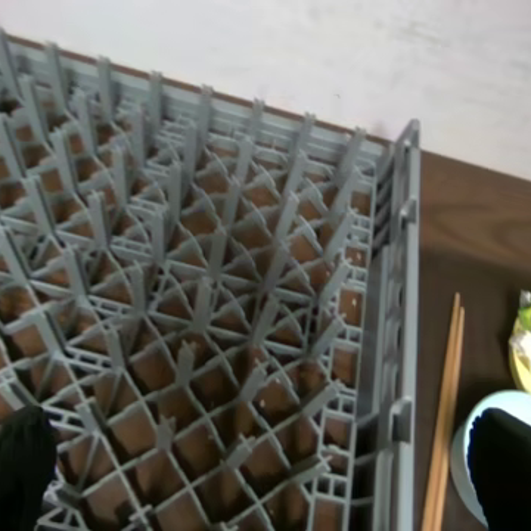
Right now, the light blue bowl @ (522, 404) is 39.8 cm from the gripper tips.
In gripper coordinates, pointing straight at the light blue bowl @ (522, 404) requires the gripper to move down.
